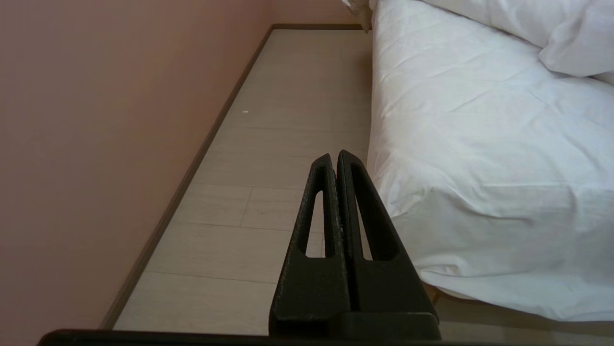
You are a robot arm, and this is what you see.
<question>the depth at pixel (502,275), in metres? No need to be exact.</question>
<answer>about 0.57 metres</answer>
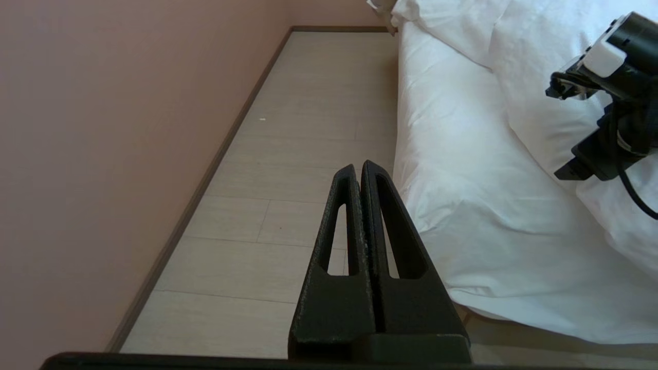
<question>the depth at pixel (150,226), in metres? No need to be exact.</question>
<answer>about 0.94 metres</answer>
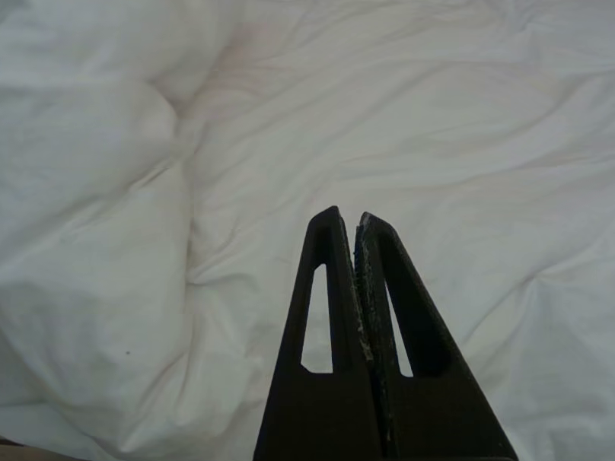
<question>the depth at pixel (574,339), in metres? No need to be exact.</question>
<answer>about 0.38 metres</answer>
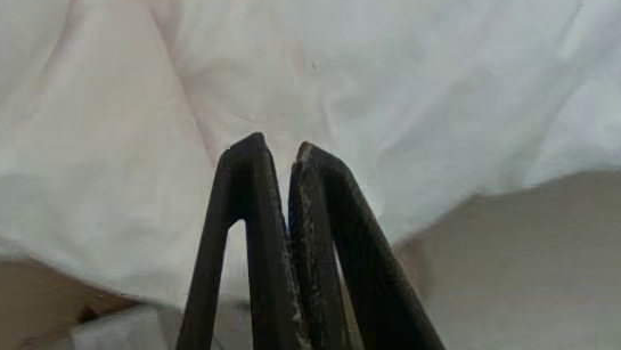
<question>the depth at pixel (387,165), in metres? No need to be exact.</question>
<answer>about 0.45 metres</answer>
